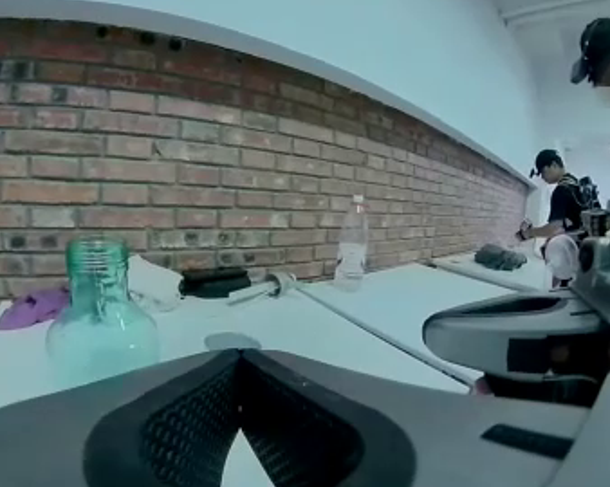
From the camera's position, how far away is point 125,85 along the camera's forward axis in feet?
1.62

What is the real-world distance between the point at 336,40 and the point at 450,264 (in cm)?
123.2

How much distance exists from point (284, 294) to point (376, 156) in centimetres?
68.4

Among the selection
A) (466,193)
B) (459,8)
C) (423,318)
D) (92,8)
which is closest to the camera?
(92,8)

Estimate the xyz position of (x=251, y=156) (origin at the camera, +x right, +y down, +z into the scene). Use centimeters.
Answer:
(-14.7, -25.3, 74.9)

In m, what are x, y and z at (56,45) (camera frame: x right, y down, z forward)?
(-0.545, -0.460, 0.364)

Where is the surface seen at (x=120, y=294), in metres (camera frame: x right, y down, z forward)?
(-0.180, 0.055, 0.229)

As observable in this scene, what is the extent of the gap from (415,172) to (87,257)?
1.38 meters

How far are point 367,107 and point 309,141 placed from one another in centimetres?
34.2

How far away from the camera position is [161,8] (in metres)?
0.39

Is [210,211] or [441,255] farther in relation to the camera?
[441,255]

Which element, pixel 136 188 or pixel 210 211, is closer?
pixel 136 188

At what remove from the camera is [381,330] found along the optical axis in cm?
65.7

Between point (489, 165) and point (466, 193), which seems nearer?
point (466, 193)

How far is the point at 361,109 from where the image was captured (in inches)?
39.39

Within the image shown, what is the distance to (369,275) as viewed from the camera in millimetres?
1141

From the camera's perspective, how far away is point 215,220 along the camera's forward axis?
2.350ft

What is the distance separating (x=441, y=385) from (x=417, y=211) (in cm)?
104.0

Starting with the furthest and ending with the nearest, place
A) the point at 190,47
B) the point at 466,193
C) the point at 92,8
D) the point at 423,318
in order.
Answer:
1. the point at 466,193
2. the point at 423,318
3. the point at 190,47
4. the point at 92,8

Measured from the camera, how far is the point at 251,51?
612 mm

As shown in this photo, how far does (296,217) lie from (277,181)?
0.460 feet

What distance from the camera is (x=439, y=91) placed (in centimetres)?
111.5

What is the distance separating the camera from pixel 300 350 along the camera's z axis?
0.52 metres
